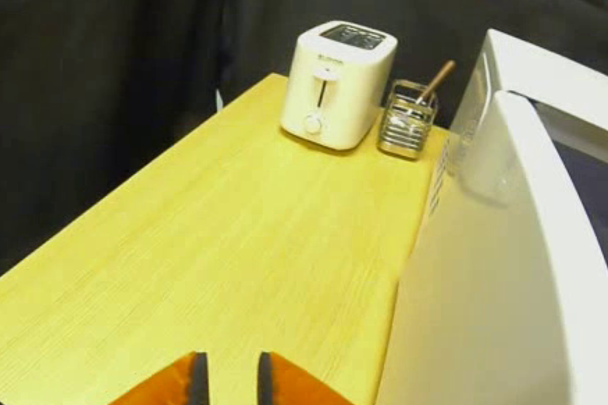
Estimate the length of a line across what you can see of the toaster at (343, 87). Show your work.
True size ≈ 13.0 cm
Edge pixels: (289, 73), (381, 97)
Size in pixels = √((381 − 289)² + (97 − 73)²) = 95 px
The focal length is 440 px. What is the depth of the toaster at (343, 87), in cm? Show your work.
Distance from the camera = focal length × true size ÷ size in pixels = 440 × 13.0 ÷ 95 = 60.2 cm
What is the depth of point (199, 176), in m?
0.512
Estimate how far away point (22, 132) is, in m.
0.510
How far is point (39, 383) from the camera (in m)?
0.260
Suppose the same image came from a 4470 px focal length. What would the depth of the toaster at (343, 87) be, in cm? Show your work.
Distance from the camera = focal length × true size ÷ size in pixels = 4470 × 13.0 ÷ 95 = 611.7 cm
